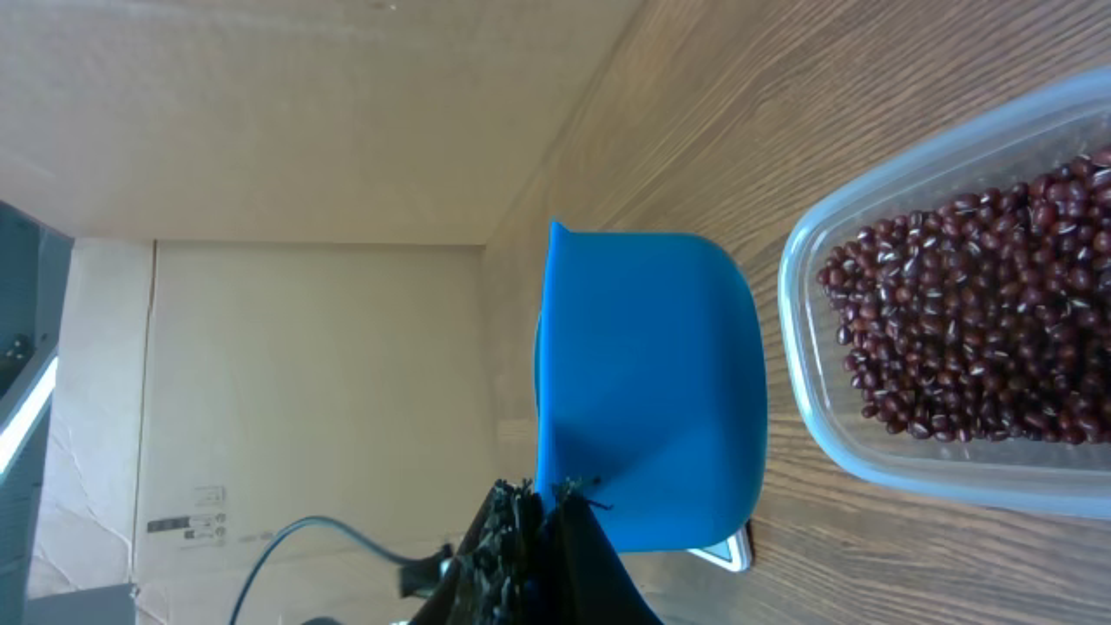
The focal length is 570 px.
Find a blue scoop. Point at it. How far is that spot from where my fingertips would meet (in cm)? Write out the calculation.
Where the fingertips would meet: pixel (549, 516), depth ≈ 9.5 cm
Blue scoop: pixel (650, 348), depth ≈ 10.3 cm
Ahead = object depth − fingertip depth = 10.3 − 9.5 = 0.8 cm
Right of the fingertips ≈ 1.8 cm
Down from the fingertips ≈ -2.8 cm
Distance = √(ahead² + right² + down²) = √(0.8² + 1.8² + (-2.8)²) = 3.4 cm
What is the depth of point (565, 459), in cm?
9.8
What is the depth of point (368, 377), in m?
1.131
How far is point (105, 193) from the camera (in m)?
0.776
